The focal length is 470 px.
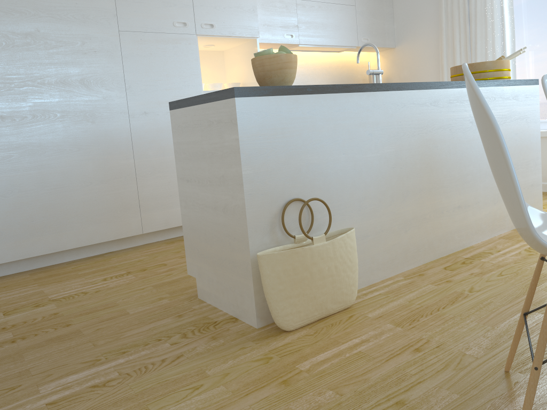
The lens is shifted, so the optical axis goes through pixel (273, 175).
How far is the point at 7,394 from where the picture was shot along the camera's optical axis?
1538 mm

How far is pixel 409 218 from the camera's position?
2413 millimetres

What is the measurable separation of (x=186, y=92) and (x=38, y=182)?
1.23m

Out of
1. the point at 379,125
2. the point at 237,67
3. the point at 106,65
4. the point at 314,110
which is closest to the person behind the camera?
the point at 314,110

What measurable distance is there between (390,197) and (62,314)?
65.4 inches

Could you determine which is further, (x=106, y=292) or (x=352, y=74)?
(x=352, y=74)

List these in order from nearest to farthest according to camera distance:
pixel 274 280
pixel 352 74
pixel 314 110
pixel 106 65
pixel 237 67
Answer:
pixel 274 280
pixel 314 110
pixel 106 65
pixel 237 67
pixel 352 74

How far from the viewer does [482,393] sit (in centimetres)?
132

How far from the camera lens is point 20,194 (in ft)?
9.75

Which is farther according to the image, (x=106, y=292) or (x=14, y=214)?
(x=14, y=214)

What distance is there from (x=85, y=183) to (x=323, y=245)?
2.00m

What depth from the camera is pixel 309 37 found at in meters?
4.58

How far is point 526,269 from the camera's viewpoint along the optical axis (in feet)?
7.44

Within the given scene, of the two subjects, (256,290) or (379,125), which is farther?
(379,125)

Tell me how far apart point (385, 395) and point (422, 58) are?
435cm

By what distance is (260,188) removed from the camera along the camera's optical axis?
1.86 m

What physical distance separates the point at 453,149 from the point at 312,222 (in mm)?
1099

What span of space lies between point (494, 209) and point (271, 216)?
5.52 ft

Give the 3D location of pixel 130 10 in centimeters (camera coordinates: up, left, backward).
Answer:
(116, 101, -335)

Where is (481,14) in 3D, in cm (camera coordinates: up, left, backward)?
(149, -193, -440)

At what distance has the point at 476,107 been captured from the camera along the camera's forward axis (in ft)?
3.51

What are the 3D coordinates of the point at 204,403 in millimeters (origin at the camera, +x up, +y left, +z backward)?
(-671, 201, -1387)

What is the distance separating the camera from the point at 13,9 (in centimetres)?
292
